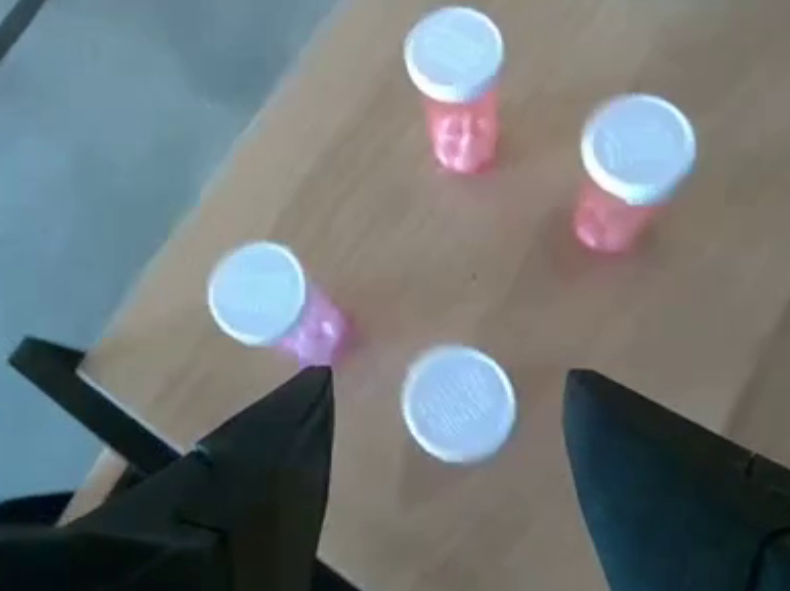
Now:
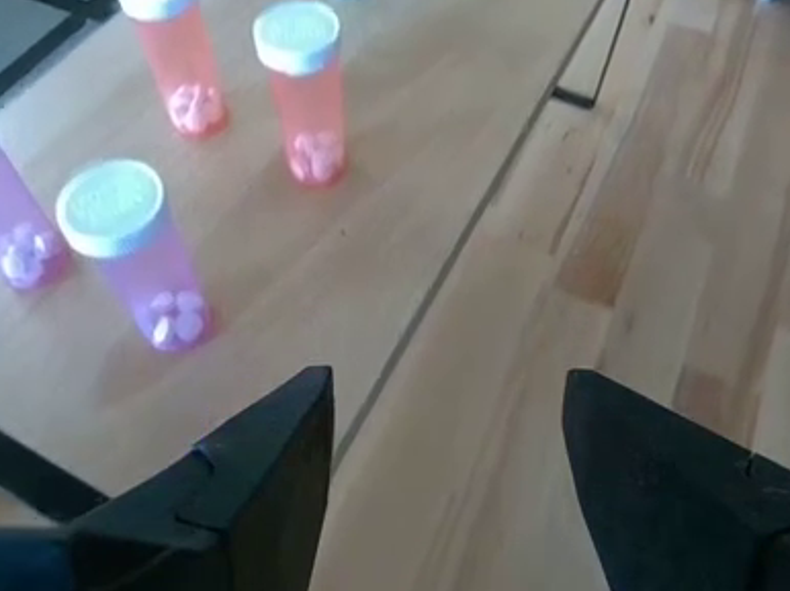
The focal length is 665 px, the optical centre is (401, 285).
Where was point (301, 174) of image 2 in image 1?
[592, 243]
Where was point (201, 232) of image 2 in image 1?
[482, 306]
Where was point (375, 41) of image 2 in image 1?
[670, 30]
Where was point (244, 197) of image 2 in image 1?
[525, 262]
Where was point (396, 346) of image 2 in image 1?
hidden
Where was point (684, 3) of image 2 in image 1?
out of view
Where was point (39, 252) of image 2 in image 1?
[328, 338]
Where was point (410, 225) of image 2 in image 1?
[716, 315]
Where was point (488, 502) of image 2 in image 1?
hidden
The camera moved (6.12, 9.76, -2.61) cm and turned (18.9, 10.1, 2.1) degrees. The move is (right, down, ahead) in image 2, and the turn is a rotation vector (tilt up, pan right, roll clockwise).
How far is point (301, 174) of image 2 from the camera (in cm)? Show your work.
Same point in image 1: (592, 243)
Lens distortion: small
Corrected for the turn = (592, 243) rotated by (-18.9, -10.1, -2.1) degrees = (476, 460)
Shift in y = 460 - 174 = 286 px
Pixels from centre = 460 - 285 = 175 px
Depth = (focal length × move down - pixels from centre × move ahead) / shift = (665 × 9.76 - 175 × (-2.61)) / 286 = (6490.4 - (-456.75)) / 286 = 6947.15 / 286 = 24.3 cm
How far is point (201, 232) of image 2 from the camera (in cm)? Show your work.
Same point in image 1: (482, 306)
Lens distortion: small
Corrected for the turn = (482, 306) rotated by (-18.9, -10.1, -2.1) degrees = (370, 535)
Shift in y = 535 - 232 = 303 px
Pixels from centre = 535 - 285 = 250 px
Depth = (focal length × move down - pixels from centre × move ahead) / shift = (665 × 9.76 - 250 × (-2.61)) / 303 = (6490.4 - (-652.5)) / 303 = 7142.9 / 303 = 23.6 cm
